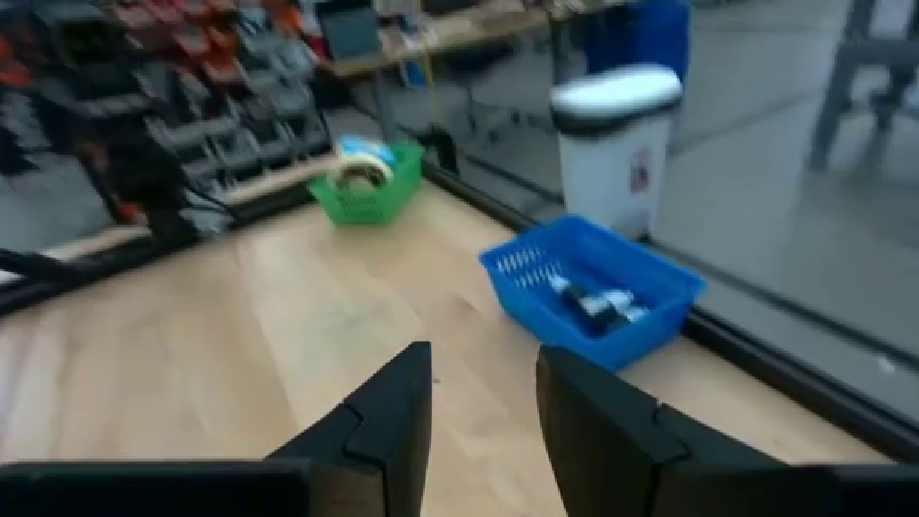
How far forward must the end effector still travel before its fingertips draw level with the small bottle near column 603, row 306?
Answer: about 28.4 cm
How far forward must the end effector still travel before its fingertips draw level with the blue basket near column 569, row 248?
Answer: about 36.2 cm
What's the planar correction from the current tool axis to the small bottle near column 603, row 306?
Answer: right: 13.1 cm, down: 11.4 cm
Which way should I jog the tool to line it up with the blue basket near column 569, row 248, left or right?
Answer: right
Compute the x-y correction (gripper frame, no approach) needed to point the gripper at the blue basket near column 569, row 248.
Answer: right: 12.0 cm, down: 8.7 cm
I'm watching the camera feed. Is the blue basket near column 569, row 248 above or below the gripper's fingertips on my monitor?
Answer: above
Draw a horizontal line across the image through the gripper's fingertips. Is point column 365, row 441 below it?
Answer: yes
